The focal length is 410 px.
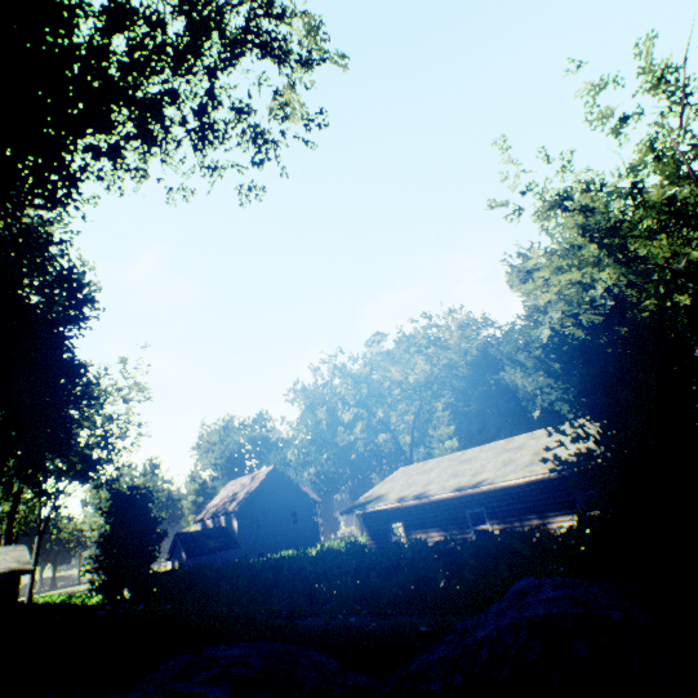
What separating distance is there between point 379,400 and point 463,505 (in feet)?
72.1

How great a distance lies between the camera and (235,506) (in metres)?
45.1

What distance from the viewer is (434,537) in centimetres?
2127

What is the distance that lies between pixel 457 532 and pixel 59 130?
2456 cm

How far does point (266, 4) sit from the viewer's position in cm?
1334

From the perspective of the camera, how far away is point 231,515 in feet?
148

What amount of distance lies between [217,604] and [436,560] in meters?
12.1

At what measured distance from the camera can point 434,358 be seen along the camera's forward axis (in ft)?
141

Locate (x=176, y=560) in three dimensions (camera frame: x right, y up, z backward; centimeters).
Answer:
(-1794, -2187, -4230)

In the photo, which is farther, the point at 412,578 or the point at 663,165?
the point at 663,165

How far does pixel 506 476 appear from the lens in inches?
711

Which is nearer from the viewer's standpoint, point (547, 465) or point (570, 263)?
point (547, 465)

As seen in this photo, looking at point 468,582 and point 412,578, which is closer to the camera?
point 468,582

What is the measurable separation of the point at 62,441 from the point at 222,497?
2657 centimetres

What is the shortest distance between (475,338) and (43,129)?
73.2 meters

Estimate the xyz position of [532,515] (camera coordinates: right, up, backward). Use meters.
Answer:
(7.70, -7.02, -18.01)

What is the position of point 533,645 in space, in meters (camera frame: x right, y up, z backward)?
(1.38, -2.23, -3.22)

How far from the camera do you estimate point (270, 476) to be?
48.9 m

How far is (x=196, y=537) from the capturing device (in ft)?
138

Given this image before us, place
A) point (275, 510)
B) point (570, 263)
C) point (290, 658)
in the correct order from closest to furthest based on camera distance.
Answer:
point (290, 658), point (570, 263), point (275, 510)

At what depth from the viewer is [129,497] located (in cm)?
2425

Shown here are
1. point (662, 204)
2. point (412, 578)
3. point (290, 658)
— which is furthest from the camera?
point (662, 204)

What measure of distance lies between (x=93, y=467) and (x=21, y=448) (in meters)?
23.6
